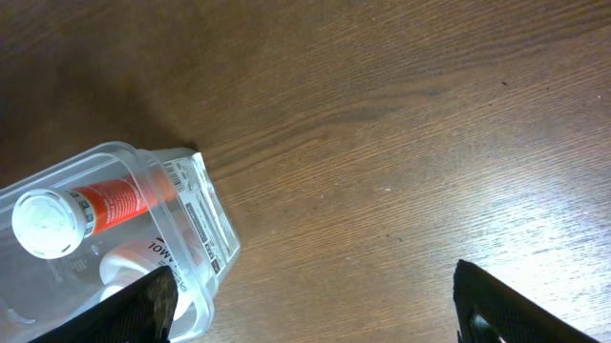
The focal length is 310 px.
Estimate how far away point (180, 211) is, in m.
0.20
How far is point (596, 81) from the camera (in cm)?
22.7
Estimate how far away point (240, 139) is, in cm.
27.2
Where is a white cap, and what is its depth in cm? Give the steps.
Location: (50, 224)
Opposite edges: (48, 189), (48, 258)
Apparent span = 258 − 189 = 69 px
True span ≈ 3.4 cm
Depth = focal length × true span ÷ apparent span = 310 × 3.4 ÷ 69 = 15.3 cm
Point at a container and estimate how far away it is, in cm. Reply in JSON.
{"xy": [52, 287], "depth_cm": 32.7}
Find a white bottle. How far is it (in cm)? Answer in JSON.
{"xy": [135, 258], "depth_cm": 19.4}
